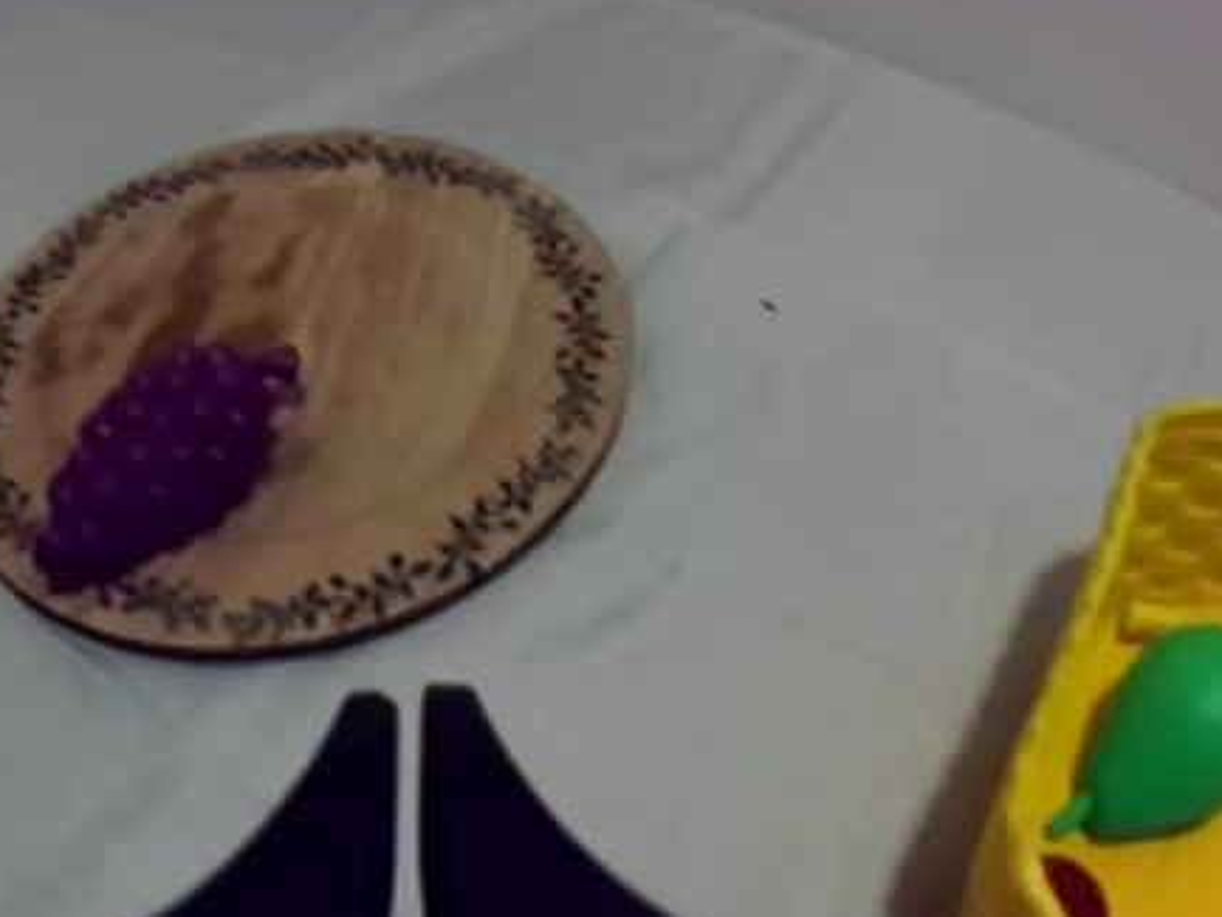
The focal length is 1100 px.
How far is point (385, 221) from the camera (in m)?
0.519
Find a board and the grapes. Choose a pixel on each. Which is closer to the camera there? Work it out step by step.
Board: pixel (376, 280), depth ≈ 49.6 cm
Grapes: pixel (156, 455), depth ≈ 38.3 cm
Compare the depths: 38.3 < 49.6
Closer to the camera: grapes
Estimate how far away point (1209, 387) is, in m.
0.439
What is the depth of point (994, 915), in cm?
24.7
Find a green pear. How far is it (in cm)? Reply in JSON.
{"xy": [1175, 735], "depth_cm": 29.2}
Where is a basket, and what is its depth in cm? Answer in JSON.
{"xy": [1166, 464], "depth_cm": 31.1}
